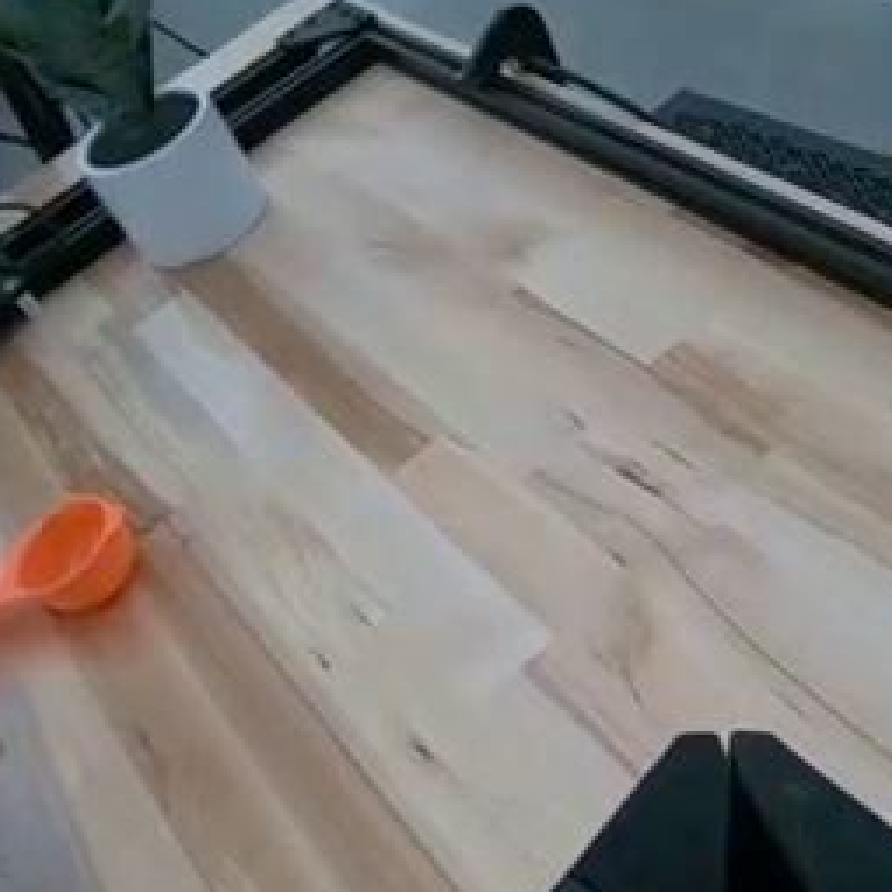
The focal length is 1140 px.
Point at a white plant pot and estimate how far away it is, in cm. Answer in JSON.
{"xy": [187, 197], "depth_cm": 73.8}
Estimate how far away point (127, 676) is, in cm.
55.5
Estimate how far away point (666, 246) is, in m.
0.633
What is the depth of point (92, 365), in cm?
73.3
